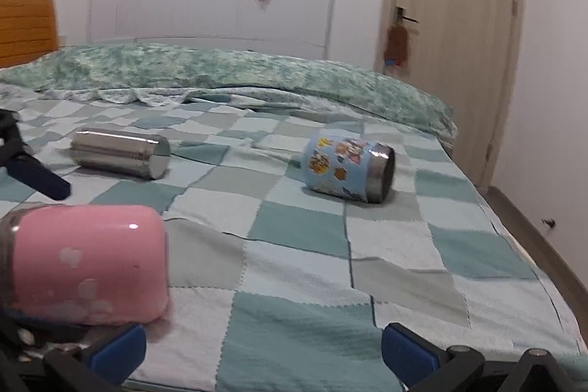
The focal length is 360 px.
Assuming identical actual sizes, which would cover fewer pixels: the pink cup at pixel [93, 265] or the blue cartoon cup at pixel [352, 168]?
the blue cartoon cup
If I nudge the blue cartoon cup at pixel [352, 168] away from the pink cup at pixel [93, 265], which way does it travel in the photo, right or left?
right
Reading the picture as a north-up map, is the blue cartoon cup at pixel [352, 168] further south than the pink cup at pixel [93, 265]?
no
Does `assert z(the pink cup at pixel [93, 265]) <= z(the blue cartoon cup at pixel [352, 168])` pass, with z the distance along the camera's optical axis?
yes
Suppose a robot labels objects in order along a horizontal pass, and the blue cartoon cup at pixel [352, 168] gets an earlier label than the pink cup at pixel [93, 265]. Did it start at the right or left?
right
